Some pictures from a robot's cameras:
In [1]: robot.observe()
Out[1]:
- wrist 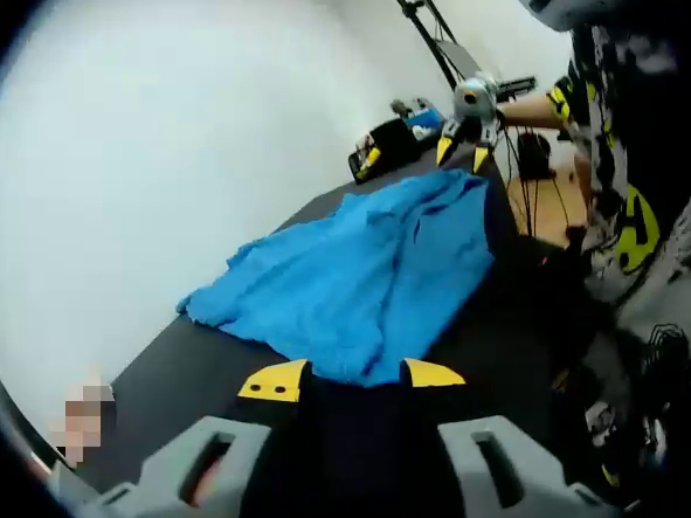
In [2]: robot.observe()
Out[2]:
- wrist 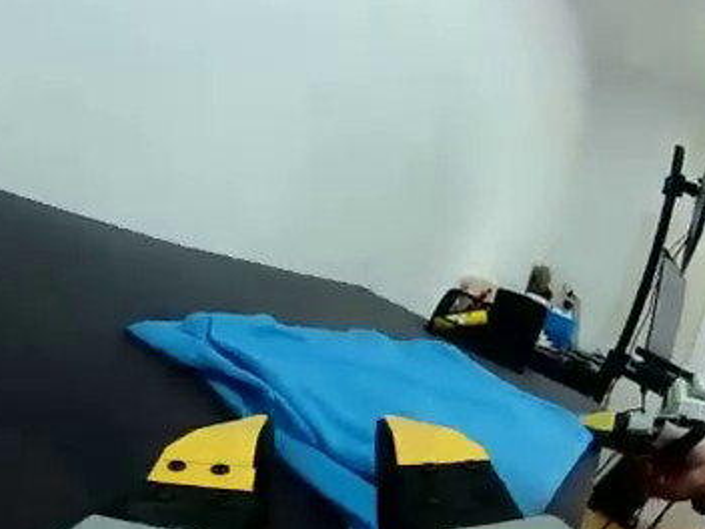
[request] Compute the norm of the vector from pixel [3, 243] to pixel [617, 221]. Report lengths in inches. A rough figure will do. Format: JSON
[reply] {"value_in": 110}
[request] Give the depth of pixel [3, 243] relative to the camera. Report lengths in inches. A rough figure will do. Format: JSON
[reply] {"value_in": 11}
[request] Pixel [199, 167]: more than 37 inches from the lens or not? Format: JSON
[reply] {"value": false}
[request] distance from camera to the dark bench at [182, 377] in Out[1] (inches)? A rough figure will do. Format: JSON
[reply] {"value_in": 9}
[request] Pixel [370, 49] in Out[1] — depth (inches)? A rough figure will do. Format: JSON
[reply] {"value_in": 72}
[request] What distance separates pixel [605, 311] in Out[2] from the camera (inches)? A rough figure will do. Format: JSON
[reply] {"value_in": 89}
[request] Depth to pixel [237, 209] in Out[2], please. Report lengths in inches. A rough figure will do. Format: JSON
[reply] {"value_in": 29}
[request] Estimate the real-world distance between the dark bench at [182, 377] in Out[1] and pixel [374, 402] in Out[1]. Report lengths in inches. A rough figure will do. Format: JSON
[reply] {"value_in": 10}
